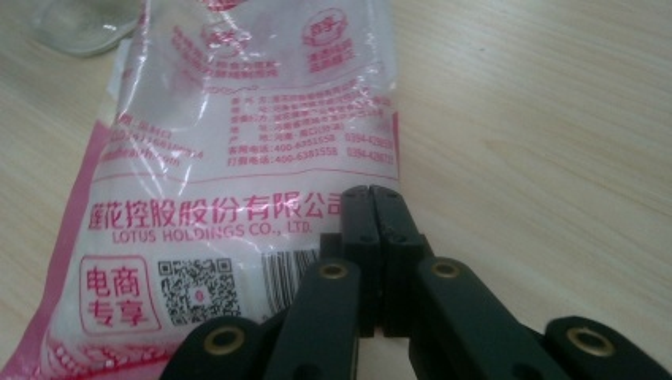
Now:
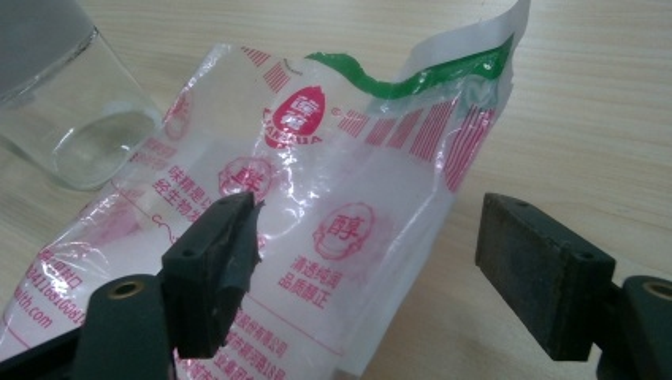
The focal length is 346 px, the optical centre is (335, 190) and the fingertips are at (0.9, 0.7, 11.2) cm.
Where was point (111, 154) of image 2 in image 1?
[98, 28]
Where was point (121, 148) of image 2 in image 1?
[103, 26]
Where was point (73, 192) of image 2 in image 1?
[59, 54]
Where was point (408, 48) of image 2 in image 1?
out of view
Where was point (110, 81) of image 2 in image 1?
out of view
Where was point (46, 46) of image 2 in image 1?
out of view
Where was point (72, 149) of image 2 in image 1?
[54, 12]
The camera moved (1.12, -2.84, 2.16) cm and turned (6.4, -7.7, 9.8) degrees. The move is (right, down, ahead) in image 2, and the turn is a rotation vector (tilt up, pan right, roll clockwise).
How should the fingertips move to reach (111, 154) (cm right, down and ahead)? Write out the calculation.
Match in image 1: (98, 28)
Lens distortion: small
Corrected for the turn = (98, 28) rotated by (-6.4, 7.7, -9.8) degrees = (150, 117)
Parallax in x = 150 - 111 = 39 px
Pixels from centre = 150 - 335 = -185 px
Depth = (focal length * move right - pixels from centre * move ahead) / parallax = (346 * 1.12 - (-185) * 2.16) / 39 = (387.52 - (-399.6)) / 39 = 787.12 / 39 = 20.2 cm
Right of the camera = (x - centre x) * depth / focal length = (111 - 335) * 20.2 / 346 = -13.1 cm
Down from the camera = (y - centre y) * depth / focal length = (154 - 190) * 20.2 / 346 = -2.1 cm
From the fingertips = (right, down, depth) - fingertips = (-13.1, -2.1, 20.2) - (0.9, 0.7, 11.2) = (-14.0, -2.8, 9.0) cm
Would closing now pinch that exact spot? no
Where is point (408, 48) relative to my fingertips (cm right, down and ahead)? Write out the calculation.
Match in image 1: out of view, so can't triangulate
Depth by eye ~ 23.4 cm
Right of the camera = (x - centre x) * depth / focal length = (408 - 335) * 23.4 / 346 = 4.9 cm
Down from the camera = (y - centre y) * depth / focal length = (48 - 190) * 23.4 / 346 = -9.6 cm
From the fingertips = (right, down, depth) - fingertips = (4.9, -9.6, 23.4) - (0.9, 0.7, 11.2) = (4.0, -10.3, 12.2) cm
Would closing now pinch that exact spot? no
